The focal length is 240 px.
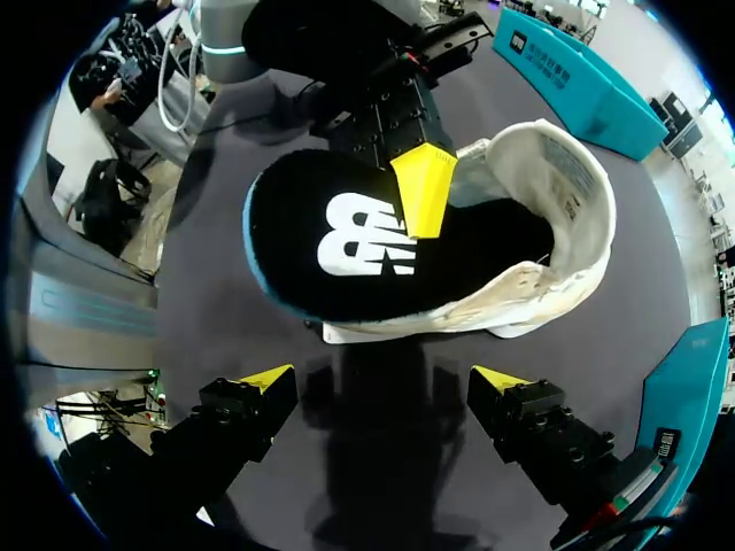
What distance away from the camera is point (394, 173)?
0.093 metres

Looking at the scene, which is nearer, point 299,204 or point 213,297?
point 299,204

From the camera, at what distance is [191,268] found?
21.3 centimetres

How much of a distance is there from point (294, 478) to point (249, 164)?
0.355 m

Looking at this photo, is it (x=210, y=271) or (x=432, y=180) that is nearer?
(x=432, y=180)

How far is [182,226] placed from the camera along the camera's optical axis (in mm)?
226

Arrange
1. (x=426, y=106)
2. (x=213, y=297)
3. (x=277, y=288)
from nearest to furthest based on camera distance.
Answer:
(x=277, y=288) → (x=426, y=106) → (x=213, y=297)

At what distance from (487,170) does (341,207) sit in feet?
0.276

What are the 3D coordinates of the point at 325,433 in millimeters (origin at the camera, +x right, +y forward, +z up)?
(-50, 177, -132)

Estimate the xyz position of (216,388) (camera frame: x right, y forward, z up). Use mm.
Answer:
(-58, 63, -37)

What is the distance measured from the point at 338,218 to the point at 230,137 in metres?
0.347

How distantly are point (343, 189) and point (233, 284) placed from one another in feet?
0.630

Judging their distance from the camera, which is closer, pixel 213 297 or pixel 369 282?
pixel 369 282

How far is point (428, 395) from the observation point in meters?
0.185

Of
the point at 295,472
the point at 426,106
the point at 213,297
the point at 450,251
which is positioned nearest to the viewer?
the point at 426,106

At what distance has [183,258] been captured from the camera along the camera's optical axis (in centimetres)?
21.6

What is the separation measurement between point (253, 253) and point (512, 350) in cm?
21.4

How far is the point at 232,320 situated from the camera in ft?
0.656

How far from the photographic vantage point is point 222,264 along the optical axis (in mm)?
213

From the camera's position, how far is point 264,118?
265mm

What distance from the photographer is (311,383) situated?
0.188 m

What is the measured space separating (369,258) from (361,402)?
147 millimetres

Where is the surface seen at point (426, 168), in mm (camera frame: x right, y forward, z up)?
(17, 85, 44)
